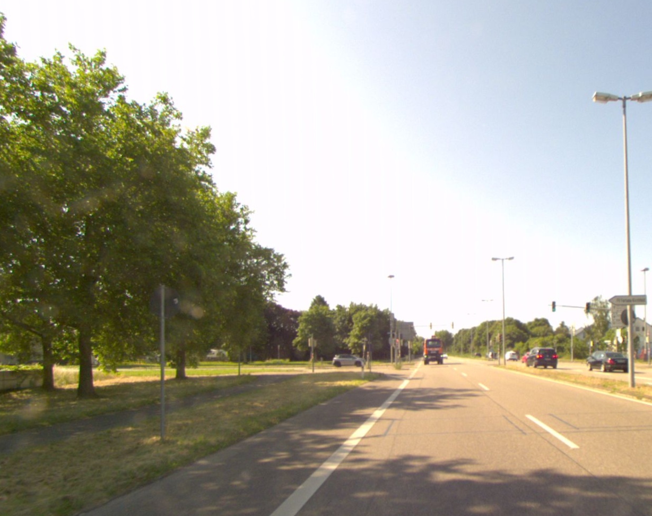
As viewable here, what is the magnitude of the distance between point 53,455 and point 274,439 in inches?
150

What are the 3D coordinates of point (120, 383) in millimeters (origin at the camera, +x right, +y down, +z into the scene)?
(-14073, 9166, 37241)

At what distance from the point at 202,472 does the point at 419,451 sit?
11.2 feet

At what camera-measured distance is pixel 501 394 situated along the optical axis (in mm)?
16607

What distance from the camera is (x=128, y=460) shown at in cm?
857

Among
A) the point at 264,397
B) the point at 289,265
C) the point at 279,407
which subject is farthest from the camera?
the point at 289,265

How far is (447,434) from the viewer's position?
29.7ft

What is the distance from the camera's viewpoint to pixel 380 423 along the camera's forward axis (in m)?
11.1

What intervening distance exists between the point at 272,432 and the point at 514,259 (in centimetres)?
3821

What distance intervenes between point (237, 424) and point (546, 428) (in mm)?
7223

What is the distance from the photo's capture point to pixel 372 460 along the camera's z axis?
7171mm

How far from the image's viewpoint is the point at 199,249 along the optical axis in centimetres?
2162

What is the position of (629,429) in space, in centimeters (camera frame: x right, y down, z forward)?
(603, 329, 820)

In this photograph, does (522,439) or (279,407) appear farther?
(279,407)

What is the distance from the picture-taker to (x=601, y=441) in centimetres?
724

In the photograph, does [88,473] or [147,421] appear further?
[147,421]

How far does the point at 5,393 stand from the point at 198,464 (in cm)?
2901

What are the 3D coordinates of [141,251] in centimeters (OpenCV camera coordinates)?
(-640, -3, 1997)

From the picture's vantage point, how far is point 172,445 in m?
9.42

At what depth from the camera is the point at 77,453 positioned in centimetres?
970

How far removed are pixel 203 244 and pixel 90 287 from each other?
4.92m

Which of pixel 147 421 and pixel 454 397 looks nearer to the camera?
pixel 147 421

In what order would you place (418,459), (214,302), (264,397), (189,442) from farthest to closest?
(214,302), (264,397), (189,442), (418,459)
